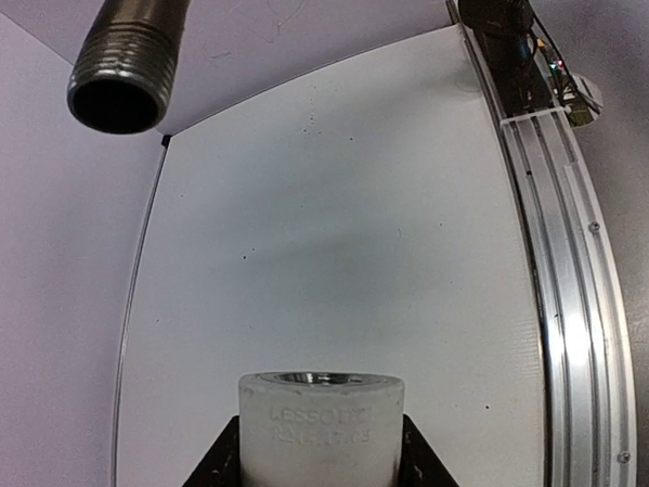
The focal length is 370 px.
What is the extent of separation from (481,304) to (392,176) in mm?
212

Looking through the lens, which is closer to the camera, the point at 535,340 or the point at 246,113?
the point at 535,340

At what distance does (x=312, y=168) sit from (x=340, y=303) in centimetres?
22.4

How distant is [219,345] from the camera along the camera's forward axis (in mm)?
531

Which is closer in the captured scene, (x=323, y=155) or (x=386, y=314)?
(x=386, y=314)

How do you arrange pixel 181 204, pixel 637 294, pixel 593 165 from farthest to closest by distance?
pixel 181 204, pixel 593 165, pixel 637 294

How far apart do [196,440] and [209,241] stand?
0.336 meters

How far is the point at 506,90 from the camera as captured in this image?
43.5 centimetres

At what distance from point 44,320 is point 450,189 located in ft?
2.350

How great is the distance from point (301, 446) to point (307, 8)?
0.682m

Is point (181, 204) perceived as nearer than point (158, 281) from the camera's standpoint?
No

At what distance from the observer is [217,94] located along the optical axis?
0.760 meters

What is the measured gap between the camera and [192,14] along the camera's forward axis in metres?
0.569

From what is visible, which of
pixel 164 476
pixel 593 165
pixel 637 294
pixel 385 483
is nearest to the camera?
pixel 385 483

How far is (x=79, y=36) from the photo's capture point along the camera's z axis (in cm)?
57.2

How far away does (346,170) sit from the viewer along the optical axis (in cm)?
53.5

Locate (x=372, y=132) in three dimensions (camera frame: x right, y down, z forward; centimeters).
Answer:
(7.2, -16.7, 54.0)

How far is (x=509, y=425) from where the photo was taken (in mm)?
314

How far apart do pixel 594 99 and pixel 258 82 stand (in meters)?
0.631

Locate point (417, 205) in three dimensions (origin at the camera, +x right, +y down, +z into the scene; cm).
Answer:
(11.9, -4.8, 46.0)

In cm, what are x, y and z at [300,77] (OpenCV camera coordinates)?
(-4.8, -33.1, 68.8)

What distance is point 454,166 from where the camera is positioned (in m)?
0.454

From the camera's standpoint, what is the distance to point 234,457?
7.4 cm
